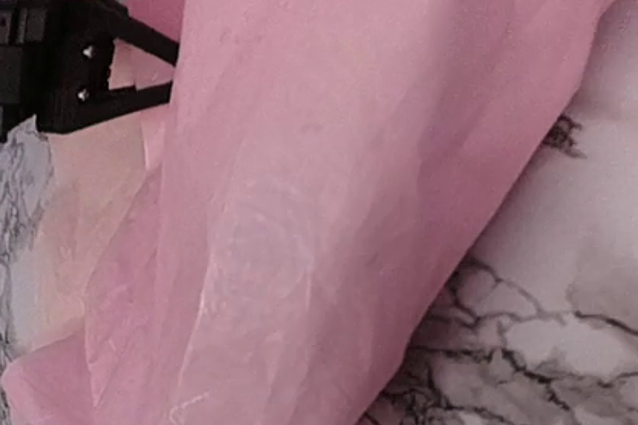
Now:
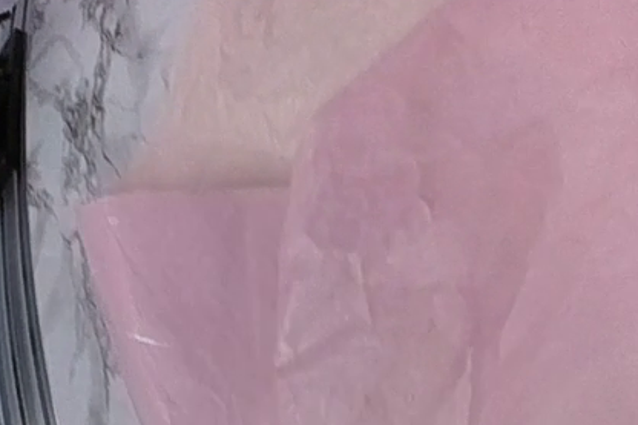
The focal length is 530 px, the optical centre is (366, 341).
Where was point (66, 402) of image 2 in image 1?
out of view
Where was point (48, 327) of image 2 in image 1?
out of view
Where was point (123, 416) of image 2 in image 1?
out of view
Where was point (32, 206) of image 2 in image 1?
out of view
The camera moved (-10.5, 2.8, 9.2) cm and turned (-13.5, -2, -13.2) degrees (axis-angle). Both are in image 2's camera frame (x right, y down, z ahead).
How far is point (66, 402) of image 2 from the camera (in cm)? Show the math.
Same point in image 1: out of view, so can't triangulate
Depth ~ 20.5 cm
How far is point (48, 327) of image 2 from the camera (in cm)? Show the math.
Same point in image 1: out of view, so can't triangulate
Depth ~ 22.2 cm
